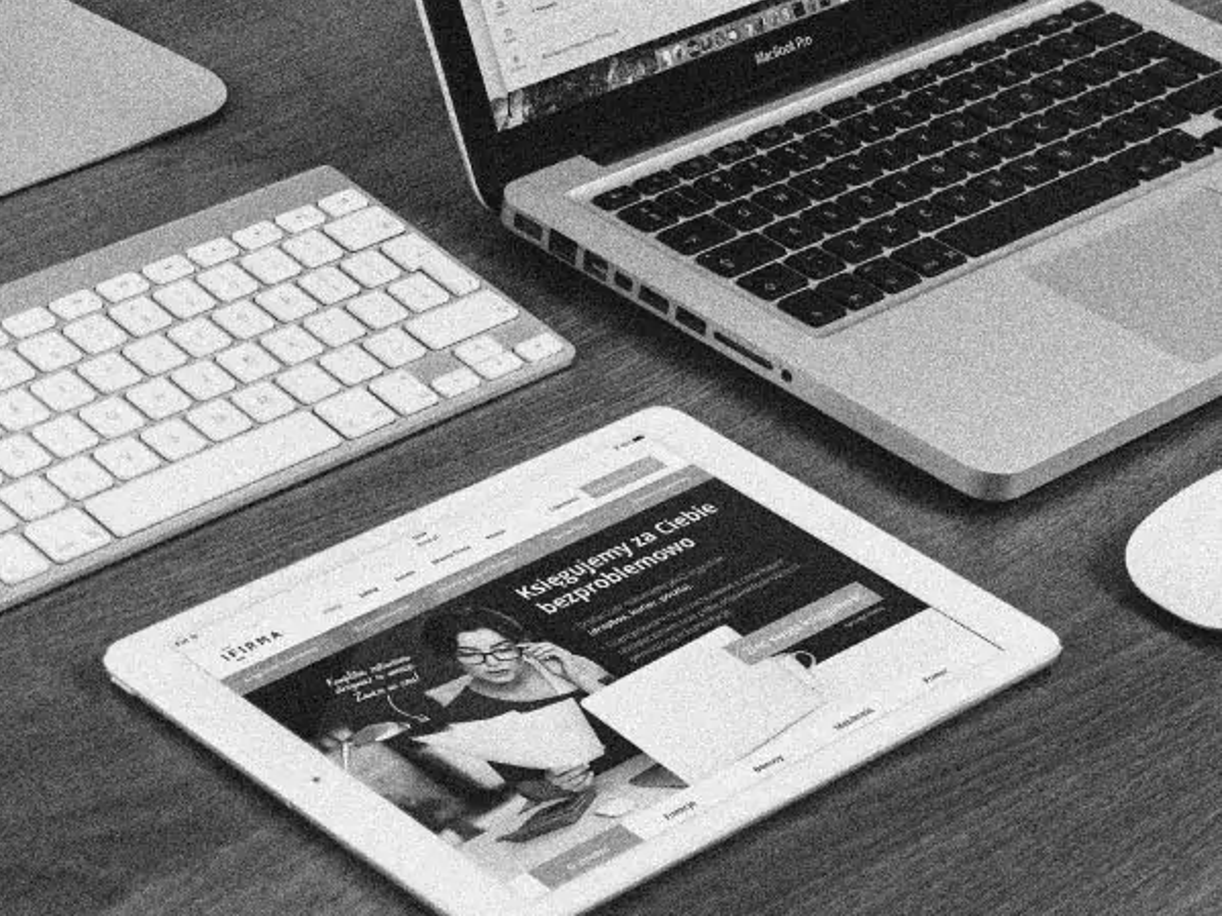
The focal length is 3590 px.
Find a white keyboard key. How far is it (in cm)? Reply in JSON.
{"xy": [213, 474], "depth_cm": 111.4}
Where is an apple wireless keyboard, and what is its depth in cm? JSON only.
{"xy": [107, 404], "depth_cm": 113.8}
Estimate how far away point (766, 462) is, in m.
1.125
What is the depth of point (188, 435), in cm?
112.9
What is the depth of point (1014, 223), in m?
1.213
